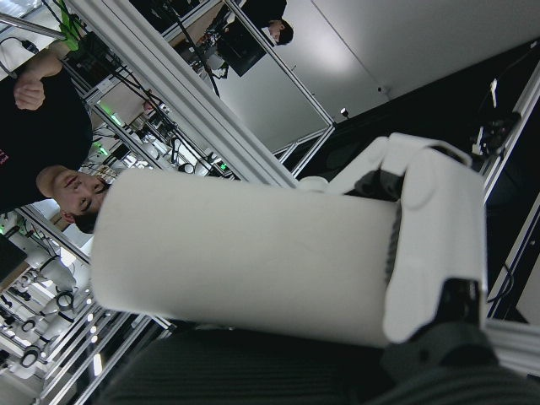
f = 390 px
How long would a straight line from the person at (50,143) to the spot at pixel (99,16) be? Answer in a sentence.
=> Between the person at (50,143) and the spot at pixel (99,16), the distance is 81.6 centimeters.
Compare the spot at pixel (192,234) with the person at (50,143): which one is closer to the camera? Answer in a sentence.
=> Of the spot at pixel (192,234) and the person at (50,143), nearest the camera position is the spot at pixel (192,234).
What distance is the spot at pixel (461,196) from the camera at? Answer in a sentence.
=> Along the camera's viewing axis, the spot at pixel (461,196) is 9.6 centimeters out.
